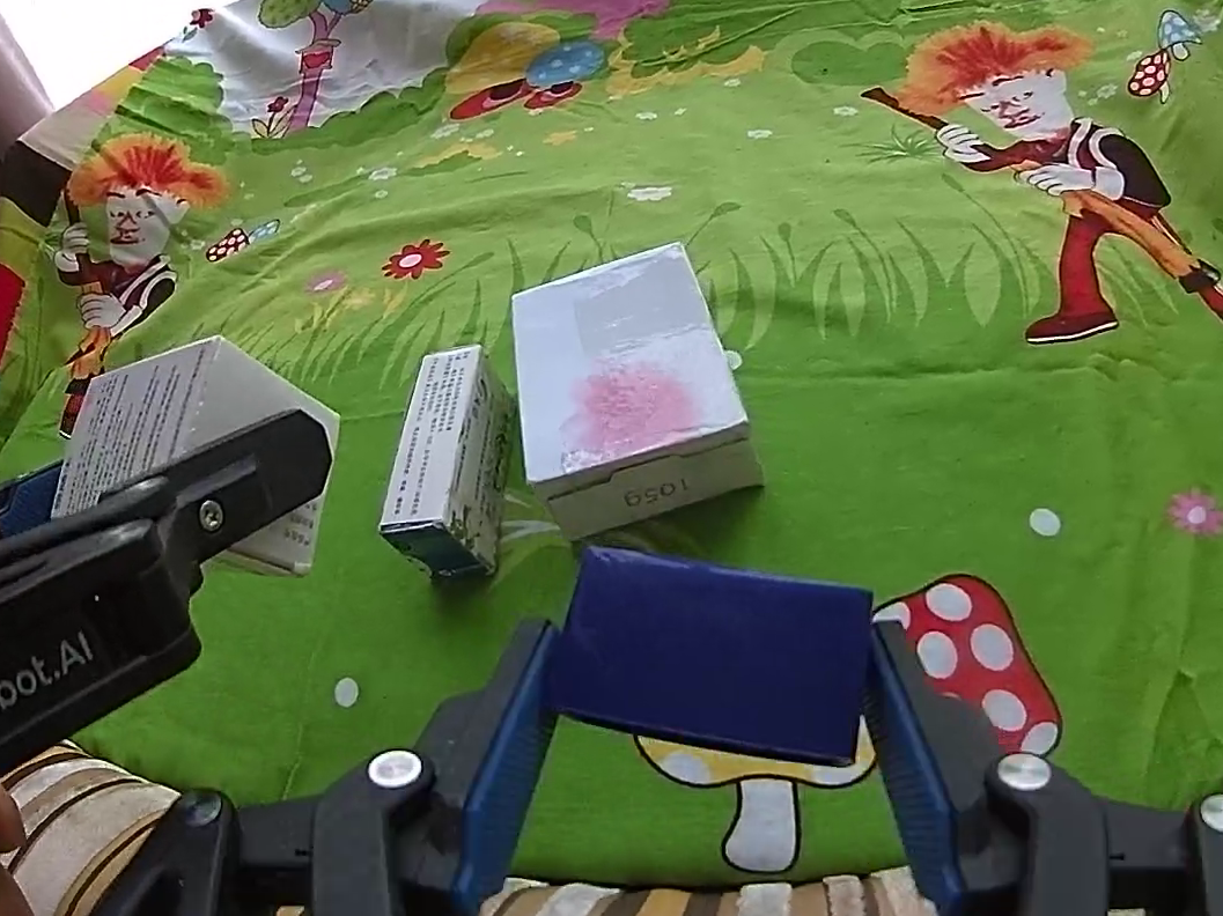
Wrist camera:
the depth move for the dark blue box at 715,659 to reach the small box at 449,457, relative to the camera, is farther
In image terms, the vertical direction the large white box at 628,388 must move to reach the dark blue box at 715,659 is down.
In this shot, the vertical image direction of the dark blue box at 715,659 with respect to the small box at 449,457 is down.
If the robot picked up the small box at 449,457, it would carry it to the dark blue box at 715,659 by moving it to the right in the frame.
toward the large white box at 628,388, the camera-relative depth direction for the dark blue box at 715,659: farther
